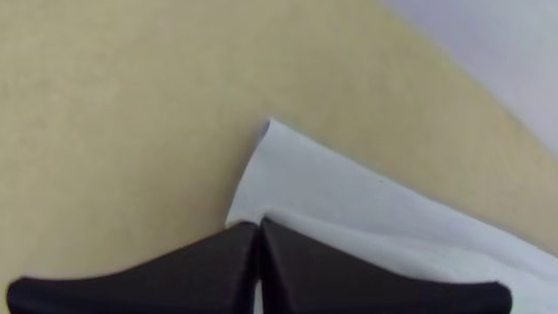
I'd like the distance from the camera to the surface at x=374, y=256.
9.0 inches
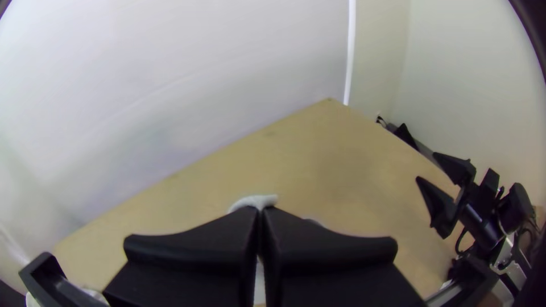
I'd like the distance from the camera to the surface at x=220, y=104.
22.4 inches
